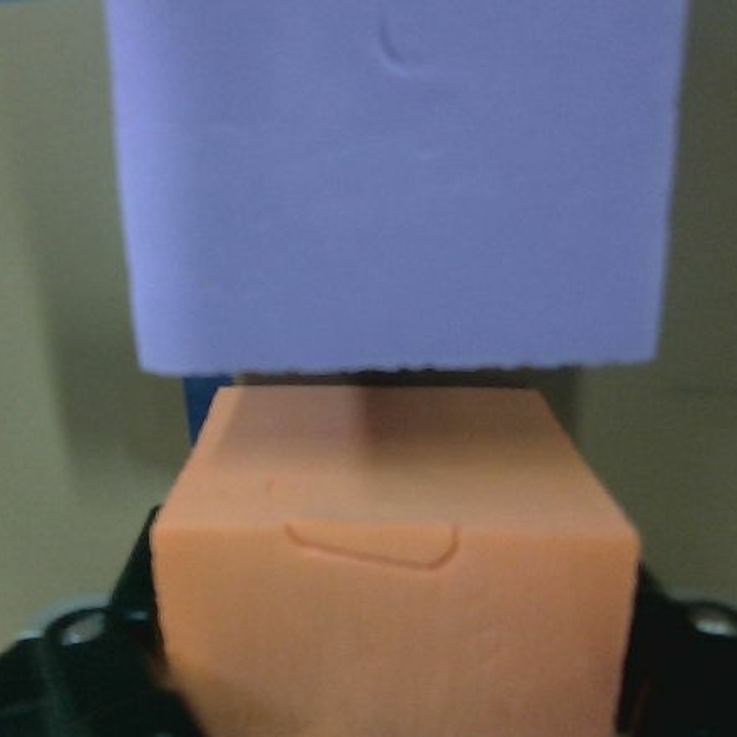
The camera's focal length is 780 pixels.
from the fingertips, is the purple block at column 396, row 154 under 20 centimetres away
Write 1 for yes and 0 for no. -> 1
